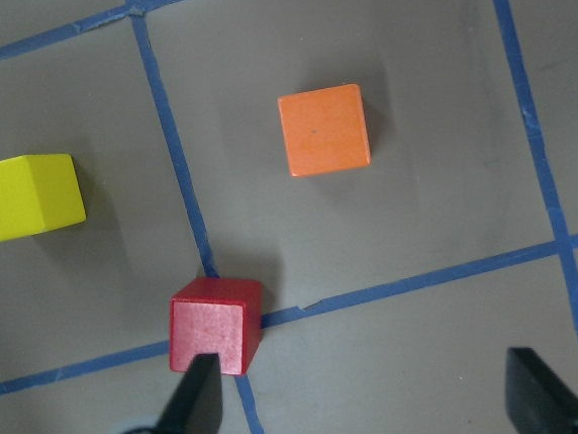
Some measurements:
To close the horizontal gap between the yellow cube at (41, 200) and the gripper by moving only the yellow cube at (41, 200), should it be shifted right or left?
Right.

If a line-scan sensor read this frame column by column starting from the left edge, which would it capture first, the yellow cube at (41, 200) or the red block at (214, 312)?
The yellow cube.

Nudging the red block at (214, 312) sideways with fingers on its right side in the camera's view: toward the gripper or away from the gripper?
Away from the gripper.

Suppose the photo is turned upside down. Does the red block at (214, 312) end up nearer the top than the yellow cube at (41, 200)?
Yes.

